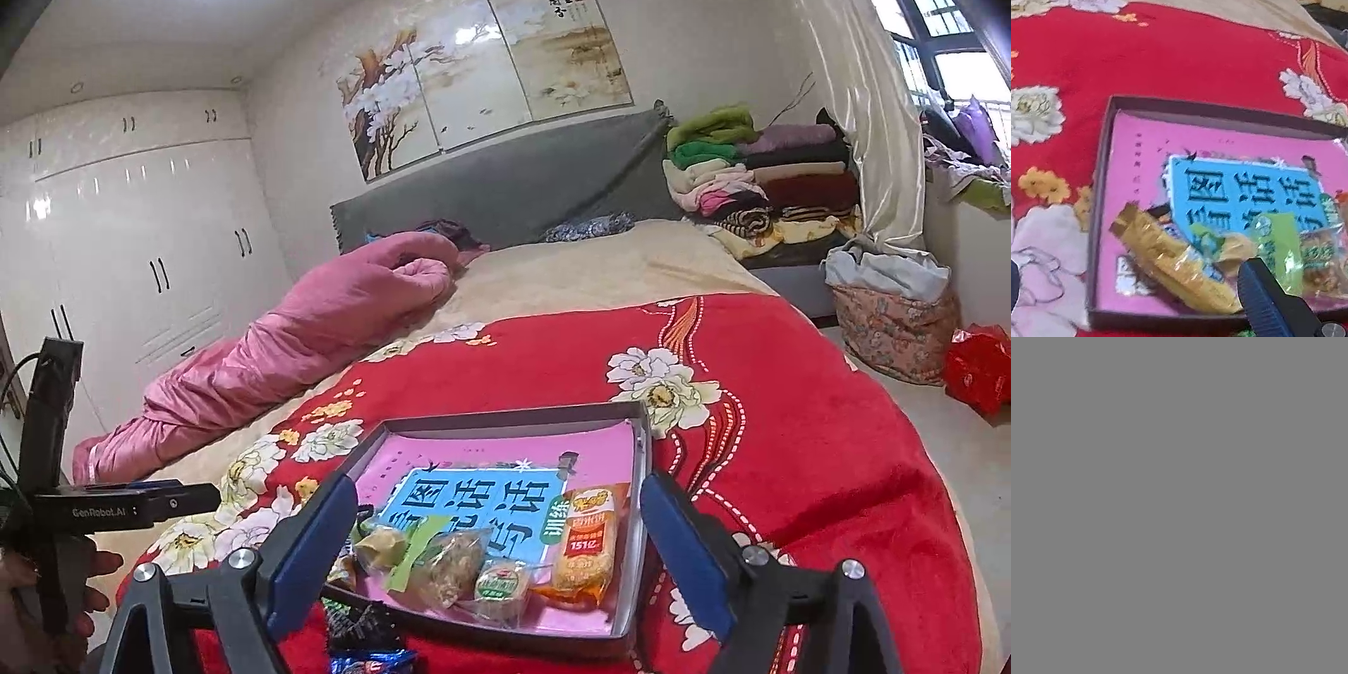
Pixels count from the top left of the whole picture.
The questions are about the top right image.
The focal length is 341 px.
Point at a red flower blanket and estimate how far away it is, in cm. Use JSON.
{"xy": [1194, 52], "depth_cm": 49.6}
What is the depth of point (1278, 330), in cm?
7.7
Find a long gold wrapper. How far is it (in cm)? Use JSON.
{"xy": [1173, 268], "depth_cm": 21.0}
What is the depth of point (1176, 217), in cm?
28.4
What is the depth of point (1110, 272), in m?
0.24
